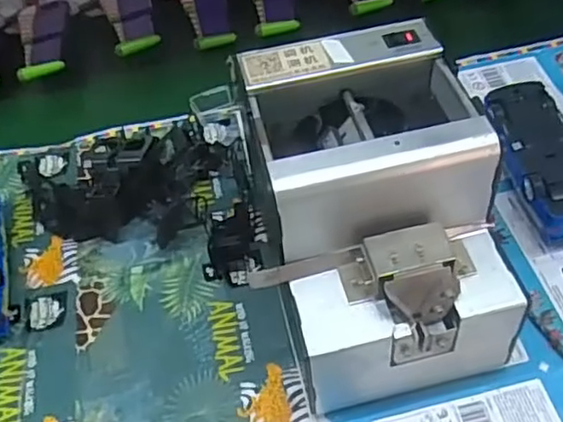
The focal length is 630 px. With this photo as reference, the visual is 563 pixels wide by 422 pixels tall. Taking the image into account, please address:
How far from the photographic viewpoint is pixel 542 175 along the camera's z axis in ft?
1.443

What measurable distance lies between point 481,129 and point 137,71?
464mm

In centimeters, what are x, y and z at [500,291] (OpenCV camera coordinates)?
(11.8, 4.3, 33.8)

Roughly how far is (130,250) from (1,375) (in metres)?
0.120

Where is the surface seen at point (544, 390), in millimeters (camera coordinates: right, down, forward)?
(161, 110, 384)

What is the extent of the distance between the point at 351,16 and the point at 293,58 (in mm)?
282

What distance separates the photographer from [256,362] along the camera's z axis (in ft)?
1.355

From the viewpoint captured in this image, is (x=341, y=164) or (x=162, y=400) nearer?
(x=341, y=164)

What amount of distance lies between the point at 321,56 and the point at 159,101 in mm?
358

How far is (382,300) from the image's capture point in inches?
13.35

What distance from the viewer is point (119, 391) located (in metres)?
0.409

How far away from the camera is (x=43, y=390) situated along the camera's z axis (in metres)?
0.415

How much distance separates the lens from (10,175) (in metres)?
0.539

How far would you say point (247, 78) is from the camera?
0.368 meters

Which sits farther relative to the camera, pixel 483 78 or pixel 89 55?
pixel 89 55

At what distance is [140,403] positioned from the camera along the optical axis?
40.3 centimetres

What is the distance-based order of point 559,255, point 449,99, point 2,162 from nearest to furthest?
point 449,99, point 559,255, point 2,162

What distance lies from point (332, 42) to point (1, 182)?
0.314 meters

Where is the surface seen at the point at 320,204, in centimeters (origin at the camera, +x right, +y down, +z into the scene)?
(2.2, -0.4, 35.9)

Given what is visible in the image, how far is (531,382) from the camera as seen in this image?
38.9 centimetres

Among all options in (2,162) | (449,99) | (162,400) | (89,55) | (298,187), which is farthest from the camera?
(89,55)

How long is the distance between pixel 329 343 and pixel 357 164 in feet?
0.310

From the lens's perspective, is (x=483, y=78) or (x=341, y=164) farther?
(x=483, y=78)
